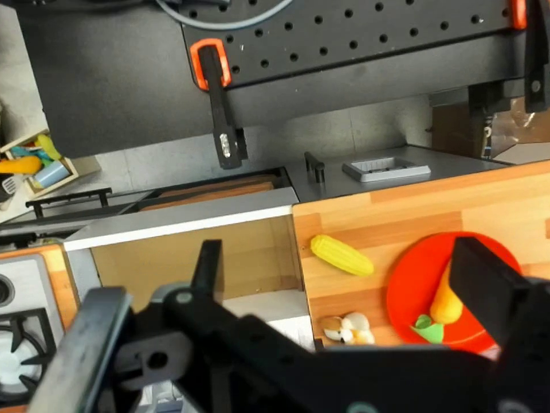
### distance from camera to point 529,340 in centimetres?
9.0 centimetres, roughly.

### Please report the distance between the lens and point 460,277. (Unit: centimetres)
Its depth is about 15.5 centimetres.

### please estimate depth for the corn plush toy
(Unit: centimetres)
56.4 centimetres from the camera.

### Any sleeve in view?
Nope

